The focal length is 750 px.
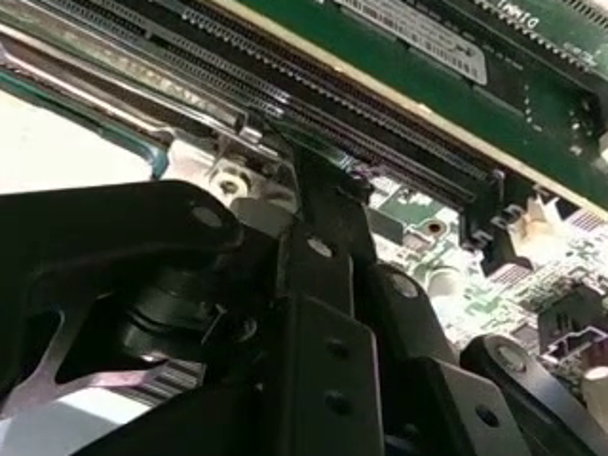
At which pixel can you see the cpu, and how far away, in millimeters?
(37, 135), 149 millimeters

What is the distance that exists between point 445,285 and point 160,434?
0.113 meters

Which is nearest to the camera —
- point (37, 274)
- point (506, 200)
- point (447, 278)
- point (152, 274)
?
point (37, 274)

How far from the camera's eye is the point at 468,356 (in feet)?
0.408

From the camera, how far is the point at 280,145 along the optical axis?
150 millimetres

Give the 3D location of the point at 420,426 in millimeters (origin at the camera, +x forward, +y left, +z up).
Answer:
(95, -15, -25)

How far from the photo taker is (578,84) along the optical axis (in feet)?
0.427

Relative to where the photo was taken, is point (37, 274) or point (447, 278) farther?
point (447, 278)

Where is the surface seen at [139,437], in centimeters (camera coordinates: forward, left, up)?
(7.4, 1.6, -2.1)

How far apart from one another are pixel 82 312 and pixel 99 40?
6.2 cm

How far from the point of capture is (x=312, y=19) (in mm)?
101

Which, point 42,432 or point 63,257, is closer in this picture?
point 63,257

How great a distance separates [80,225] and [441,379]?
0.050m

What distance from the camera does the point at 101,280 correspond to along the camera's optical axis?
94 millimetres

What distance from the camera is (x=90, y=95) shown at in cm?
14.5

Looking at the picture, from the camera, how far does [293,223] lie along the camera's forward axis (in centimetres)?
12.9

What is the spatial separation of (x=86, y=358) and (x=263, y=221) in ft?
0.153

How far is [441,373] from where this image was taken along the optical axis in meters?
0.099
